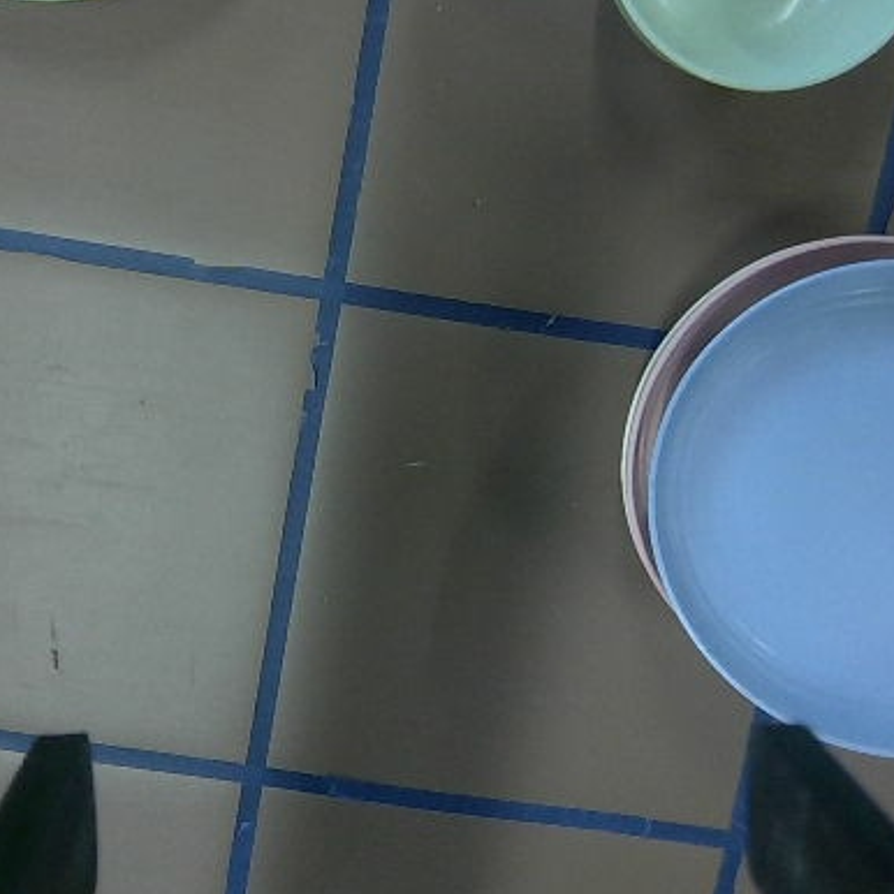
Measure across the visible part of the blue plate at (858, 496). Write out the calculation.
Actual size ≈ 21.1 cm
Edge pixels: (858, 265), (858, 749)
Size in pixels = 749 - 265 = 484 px
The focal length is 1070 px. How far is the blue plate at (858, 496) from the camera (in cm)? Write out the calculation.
Distance from the camera = focal length · actual size / size in pixels = 1070 · 21.1 / 484 = 46.6 cm
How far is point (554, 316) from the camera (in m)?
0.495
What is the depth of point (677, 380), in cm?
48.7
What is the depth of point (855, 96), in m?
0.483
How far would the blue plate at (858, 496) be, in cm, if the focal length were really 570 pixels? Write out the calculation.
Distance from the camera = focal length · actual size / size in pixels = 570 · 21.1 / 484 = 24.8 cm
